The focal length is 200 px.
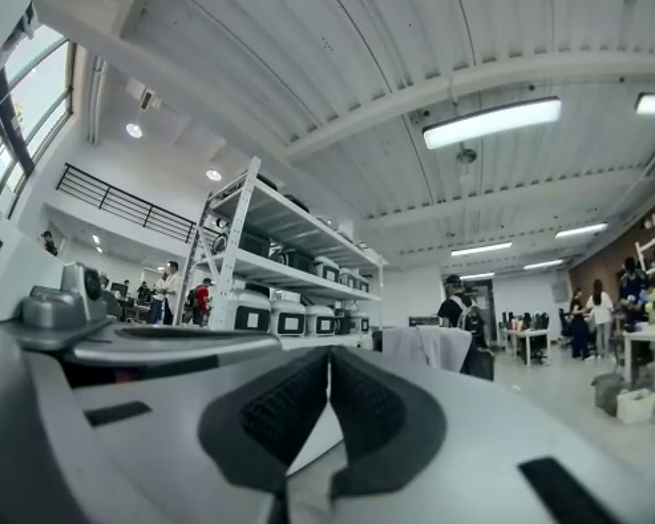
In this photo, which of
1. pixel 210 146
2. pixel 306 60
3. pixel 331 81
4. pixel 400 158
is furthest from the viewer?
pixel 210 146

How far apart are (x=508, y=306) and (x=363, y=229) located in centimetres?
440.2

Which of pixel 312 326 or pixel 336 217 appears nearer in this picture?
pixel 312 326

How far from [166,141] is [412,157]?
512.8 centimetres

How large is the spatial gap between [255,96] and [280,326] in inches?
73.66

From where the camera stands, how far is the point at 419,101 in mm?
1146

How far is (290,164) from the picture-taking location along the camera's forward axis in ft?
6.312

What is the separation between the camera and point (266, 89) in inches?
50.83

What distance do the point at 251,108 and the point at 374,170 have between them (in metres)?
1.515

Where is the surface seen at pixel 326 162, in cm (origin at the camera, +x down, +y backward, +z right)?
(-115.0, -215.9, -1.8)

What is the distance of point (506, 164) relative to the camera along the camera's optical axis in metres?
1.709

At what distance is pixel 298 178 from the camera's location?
209.3 cm

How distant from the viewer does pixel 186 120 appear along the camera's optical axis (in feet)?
9.417

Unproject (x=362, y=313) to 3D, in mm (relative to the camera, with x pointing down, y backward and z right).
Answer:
(592, -2267, 394)

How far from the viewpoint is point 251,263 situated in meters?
1.037

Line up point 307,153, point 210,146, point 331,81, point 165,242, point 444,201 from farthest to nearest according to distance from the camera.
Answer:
point 165,242 > point 210,146 > point 444,201 > point 307,153 > point 331,81

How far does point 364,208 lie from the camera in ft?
10.141

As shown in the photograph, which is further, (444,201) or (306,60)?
(444,201)

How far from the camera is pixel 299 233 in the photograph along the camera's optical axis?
165.5cm

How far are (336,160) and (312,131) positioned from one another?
19.26 inches

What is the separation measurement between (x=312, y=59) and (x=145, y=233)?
645.8cm

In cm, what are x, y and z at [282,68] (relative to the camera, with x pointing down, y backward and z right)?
(-147.3, -112.0, -35.8)

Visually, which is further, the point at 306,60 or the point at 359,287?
the point at 359,287
